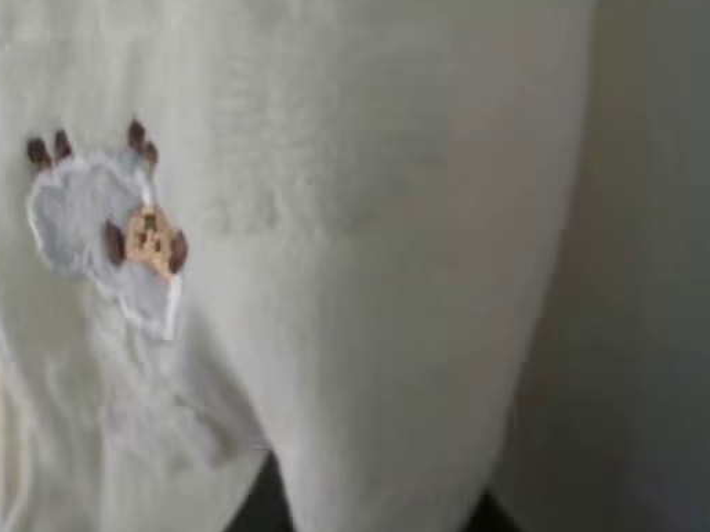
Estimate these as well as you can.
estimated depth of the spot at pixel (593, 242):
10.7 cm.
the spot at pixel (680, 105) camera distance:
9.2 cm.
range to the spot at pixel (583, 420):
11.4 cm.
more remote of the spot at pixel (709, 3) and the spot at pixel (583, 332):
The spot at pixel (583, 332).
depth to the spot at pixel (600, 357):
11.0 cm.
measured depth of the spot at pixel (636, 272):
10.3 cm.
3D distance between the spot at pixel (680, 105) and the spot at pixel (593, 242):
2.1 cm.
